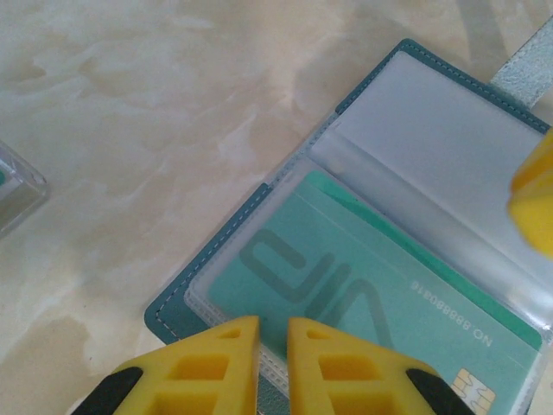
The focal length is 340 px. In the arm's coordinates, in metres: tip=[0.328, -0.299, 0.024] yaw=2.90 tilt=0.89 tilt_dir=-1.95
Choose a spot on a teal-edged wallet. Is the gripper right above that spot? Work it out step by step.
Teal-edged wallet: pixel (173, 311)
Spot straight below the gripper: (271, 335)
Gap right in the image ≈ -0.028 m
Gap up in the image ≈ 0.006 m
Image right, in the arm's axes = (cos(yaw), sin(yaw)) = (cos(2.90), sin(2.90)) = (-0.971, 0.239)
Image up, in the arm's axes = (-sin(yaw), cos(yaw)) = (-0.239, -0.971)
Move = gap right × image right + gap up × image up = -0.028 × (-0.971, 0.239) + 0.006 × (-0.239, -0.971) = (0.026, -0.013) m
Target = tip + move = (0.328, -0.299) + (0.026, -0.013) = (0.354, -0.312) m
Distance to move = √(0.026² + (-0.013)²) = 0.029 m
Lined up (within 0.02 m)? 0.029 ≥ 0.02, so no
